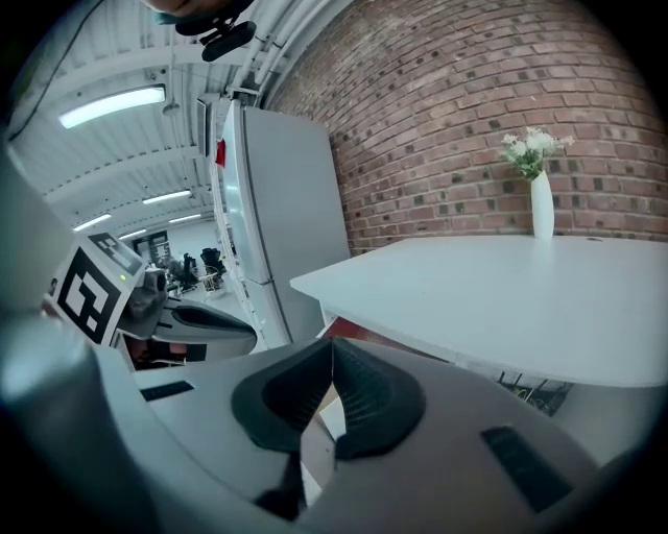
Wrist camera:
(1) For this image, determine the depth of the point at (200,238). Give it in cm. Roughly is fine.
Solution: 422 centimetres
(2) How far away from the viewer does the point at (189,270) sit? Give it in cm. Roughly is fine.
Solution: 395 centimetres
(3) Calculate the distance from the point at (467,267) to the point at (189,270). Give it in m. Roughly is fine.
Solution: 6.11 metres
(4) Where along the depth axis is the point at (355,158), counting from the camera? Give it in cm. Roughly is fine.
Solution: 81 centimetres
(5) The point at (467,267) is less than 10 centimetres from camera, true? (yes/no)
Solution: no
